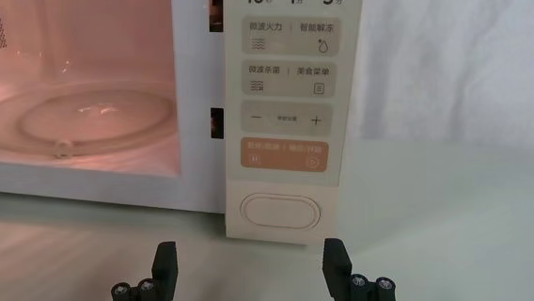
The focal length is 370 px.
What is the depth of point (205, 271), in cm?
27.1
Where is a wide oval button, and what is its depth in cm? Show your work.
Location: (263, 210)
Edge pixels: (240, 208), (319, 214)
Span in pixels = √((319 − 240)² + (214 − 208)²) = 79 px
True span ≈ 5.7 cm
Depth = focal length × true span / span in pixels = 370 × 5.7 / 79 = 26.7 cm
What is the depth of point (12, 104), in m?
0.453
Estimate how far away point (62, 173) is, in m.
0.312
